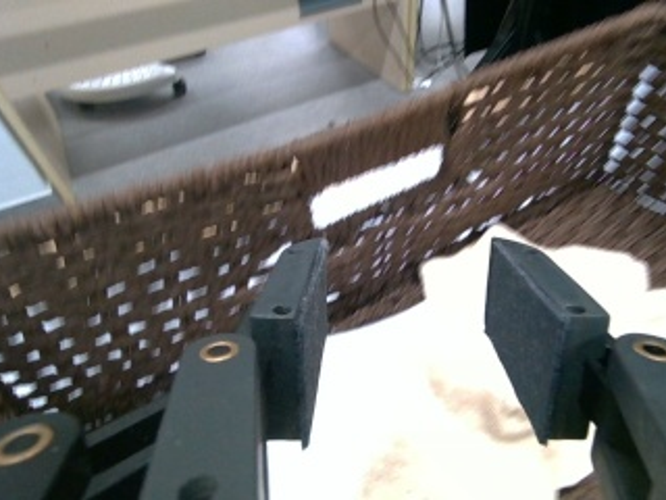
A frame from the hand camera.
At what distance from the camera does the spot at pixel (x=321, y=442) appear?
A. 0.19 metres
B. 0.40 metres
A.

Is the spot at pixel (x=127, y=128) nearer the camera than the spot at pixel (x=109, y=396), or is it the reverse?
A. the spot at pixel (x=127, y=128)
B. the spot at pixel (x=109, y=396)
B.

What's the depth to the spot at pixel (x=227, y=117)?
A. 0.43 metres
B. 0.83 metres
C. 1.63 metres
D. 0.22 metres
C.

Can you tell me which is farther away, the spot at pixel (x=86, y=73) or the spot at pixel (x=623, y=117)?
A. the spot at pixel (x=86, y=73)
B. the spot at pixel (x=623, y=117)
A.

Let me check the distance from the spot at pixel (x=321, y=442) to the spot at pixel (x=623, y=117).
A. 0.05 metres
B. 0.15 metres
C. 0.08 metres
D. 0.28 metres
D.

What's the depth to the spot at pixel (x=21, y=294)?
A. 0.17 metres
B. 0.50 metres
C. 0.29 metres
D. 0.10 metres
A.

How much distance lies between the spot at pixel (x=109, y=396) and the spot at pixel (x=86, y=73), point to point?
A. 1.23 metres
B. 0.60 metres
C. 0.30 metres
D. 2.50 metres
A.

